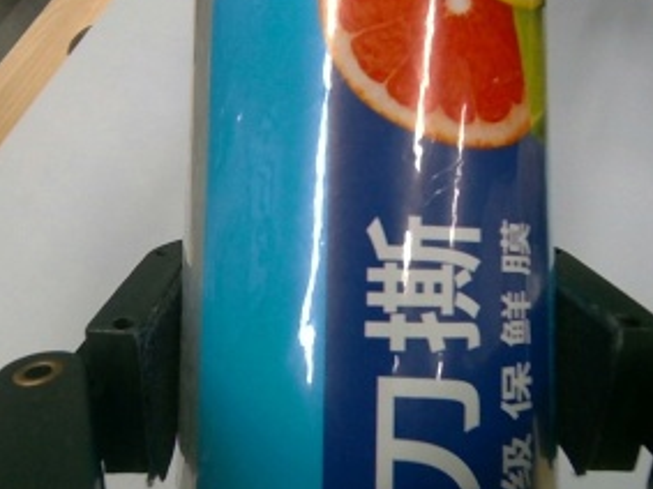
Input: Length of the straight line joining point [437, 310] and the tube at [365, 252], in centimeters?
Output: ~1.2 cm
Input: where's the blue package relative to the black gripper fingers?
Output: It's between the two black gripper fingers.
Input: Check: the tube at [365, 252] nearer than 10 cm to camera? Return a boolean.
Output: true
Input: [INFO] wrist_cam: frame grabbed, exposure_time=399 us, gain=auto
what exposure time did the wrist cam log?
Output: 399 us
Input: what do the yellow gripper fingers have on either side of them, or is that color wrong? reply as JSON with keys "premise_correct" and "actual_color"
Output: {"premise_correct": false, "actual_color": "black"}
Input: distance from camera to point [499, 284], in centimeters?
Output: ~6.7 cm
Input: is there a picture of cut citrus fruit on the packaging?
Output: Yes, there is.
